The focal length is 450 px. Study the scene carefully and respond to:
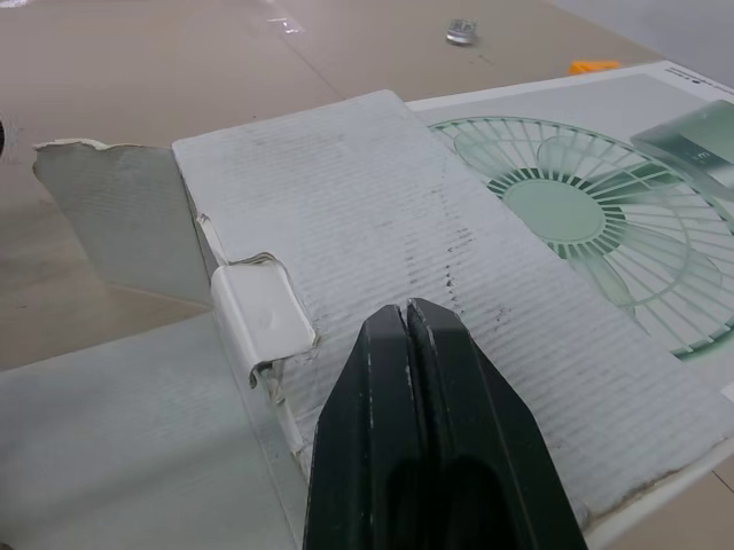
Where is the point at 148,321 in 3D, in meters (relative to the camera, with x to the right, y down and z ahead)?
(-0.094, 0.020, 0.197)

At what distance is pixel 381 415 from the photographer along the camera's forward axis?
64mm

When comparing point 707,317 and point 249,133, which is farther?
point 249,133

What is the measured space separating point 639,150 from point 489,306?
0.103 m

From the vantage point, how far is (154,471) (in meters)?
0.153

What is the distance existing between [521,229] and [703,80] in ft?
0.540

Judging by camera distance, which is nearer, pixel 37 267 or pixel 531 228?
pixel 531 228

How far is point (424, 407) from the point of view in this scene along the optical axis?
6.8 centimetres

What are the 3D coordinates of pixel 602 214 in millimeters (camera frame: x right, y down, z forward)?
(72, -18, 135)

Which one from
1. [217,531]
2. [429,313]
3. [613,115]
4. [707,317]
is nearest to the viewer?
[429,313]

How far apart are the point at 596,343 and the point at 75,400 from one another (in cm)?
17.8

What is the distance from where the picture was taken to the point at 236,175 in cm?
13.4

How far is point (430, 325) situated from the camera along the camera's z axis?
82mm

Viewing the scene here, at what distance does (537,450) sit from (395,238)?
0.070 m

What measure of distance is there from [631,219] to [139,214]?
16.9 cm

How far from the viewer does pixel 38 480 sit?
0.149 meters

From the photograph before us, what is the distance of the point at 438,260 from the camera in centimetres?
11.6

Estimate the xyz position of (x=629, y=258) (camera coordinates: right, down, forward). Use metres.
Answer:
(0.073, -0.005, 0.123)

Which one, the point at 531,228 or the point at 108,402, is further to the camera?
the point at 108,402

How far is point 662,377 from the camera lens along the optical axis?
0.097 metres

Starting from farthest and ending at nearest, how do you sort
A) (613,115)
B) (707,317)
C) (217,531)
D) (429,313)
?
(613,115)
(217,531)
(707,317)
(429,313)

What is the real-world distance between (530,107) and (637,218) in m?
0.069

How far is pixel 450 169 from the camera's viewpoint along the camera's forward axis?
14.4 centimetres
